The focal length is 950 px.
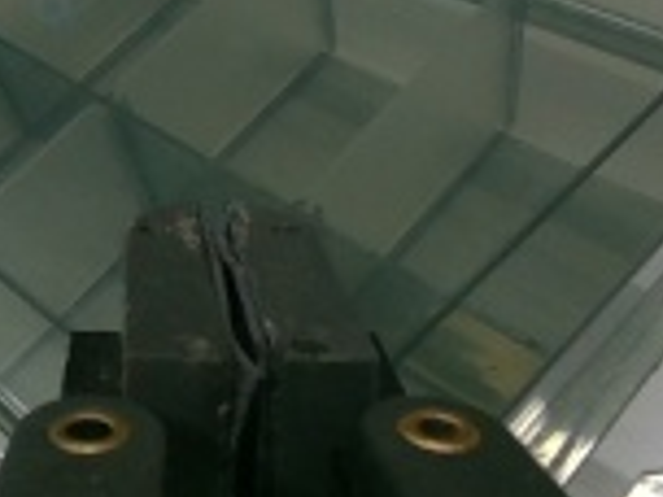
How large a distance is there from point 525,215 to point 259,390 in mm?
130

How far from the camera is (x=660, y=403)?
0.149 meters

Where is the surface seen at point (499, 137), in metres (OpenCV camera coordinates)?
(0.035, -0.024, 0.216)

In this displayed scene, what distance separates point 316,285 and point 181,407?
2.0 centimetres

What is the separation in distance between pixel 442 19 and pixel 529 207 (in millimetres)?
43

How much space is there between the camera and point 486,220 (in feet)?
0.673

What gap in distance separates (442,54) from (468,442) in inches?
4.66

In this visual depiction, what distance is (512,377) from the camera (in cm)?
14.2

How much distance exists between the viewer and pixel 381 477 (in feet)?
0.232

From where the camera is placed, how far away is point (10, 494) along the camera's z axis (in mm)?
62

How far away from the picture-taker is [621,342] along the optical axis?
0.482 ft

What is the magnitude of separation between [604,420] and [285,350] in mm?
73

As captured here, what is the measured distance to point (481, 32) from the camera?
190 mm

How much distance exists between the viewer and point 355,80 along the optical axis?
0.768 feet

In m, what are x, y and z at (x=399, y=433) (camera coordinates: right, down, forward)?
(0.005, 0.014, 0.075)

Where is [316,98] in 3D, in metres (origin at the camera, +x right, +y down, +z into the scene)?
(-0.004, -0.036, 0.231)

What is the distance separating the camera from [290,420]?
0.260 ft

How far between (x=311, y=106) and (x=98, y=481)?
17.3 centimetres
